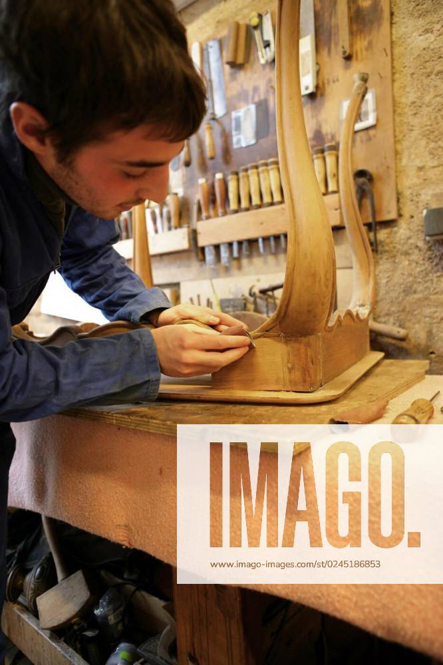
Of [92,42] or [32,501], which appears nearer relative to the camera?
[92,42]

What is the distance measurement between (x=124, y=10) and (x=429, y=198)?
1.23m

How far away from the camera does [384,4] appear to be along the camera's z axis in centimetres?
147

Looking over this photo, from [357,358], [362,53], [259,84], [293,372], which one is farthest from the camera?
[259,84]

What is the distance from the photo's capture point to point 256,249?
73.2 inches

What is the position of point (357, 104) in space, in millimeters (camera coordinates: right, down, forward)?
(422, -708, 1366)

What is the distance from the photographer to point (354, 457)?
21.4 inches

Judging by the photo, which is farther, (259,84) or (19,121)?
(259,84)

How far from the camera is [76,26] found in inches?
18.3

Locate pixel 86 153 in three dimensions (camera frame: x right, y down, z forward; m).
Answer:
(-0.17, -0.22, 0.55)

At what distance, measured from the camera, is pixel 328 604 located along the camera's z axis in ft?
1.60

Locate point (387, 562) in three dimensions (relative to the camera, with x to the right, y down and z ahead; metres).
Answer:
(0.17, 0.24, 0.46)

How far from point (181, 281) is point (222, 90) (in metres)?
0.87

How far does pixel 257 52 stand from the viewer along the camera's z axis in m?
1.83

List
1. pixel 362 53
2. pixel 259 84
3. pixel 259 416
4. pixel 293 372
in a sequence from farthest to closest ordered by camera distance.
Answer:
1. pixel 259 84
2. pixel 362 53
3. pixel 293 372
4. pixel 259 416

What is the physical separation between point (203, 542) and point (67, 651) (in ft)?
2.37

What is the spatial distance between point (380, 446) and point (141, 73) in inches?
20.7

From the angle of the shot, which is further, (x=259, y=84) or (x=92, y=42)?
(x=259, y=84)

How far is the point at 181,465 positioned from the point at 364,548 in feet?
0.88

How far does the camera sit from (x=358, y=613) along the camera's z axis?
46 centimetres

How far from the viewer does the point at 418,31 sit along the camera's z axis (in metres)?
1.43

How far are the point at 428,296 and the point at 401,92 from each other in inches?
27.4

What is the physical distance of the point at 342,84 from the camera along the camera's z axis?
5.24 feet
